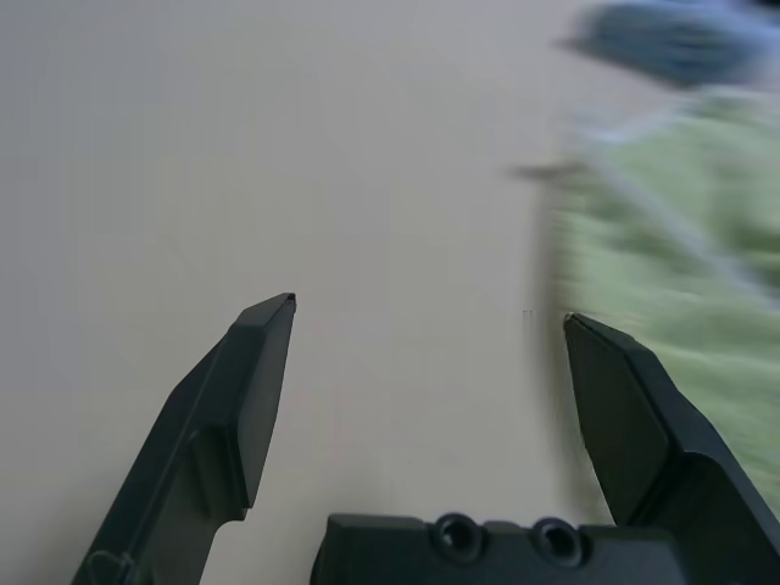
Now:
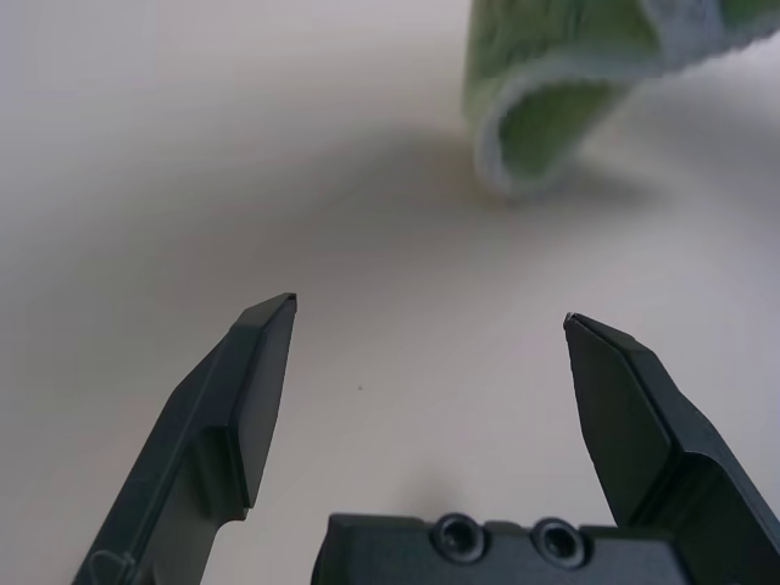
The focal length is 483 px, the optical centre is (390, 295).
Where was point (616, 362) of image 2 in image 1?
on the gripper
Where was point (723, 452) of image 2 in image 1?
on the gripper
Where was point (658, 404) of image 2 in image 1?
on the gripper
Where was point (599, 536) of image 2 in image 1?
on the gripper
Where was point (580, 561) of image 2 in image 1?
on the gripper
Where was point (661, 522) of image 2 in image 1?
on the gripper
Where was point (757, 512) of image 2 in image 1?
on the gripper
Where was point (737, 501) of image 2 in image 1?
on the gripper
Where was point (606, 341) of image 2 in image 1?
on the gripper
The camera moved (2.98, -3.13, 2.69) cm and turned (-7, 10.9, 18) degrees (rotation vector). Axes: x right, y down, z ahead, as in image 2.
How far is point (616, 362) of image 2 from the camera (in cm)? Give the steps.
Same point in image 1: it moves with the camera, so can't triangulate
Depth ~ 9.9 cm
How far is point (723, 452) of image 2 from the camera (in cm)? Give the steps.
Same point in image 1: it moves with the camera, so can't triangulate
Depth ~ 7.7 cm
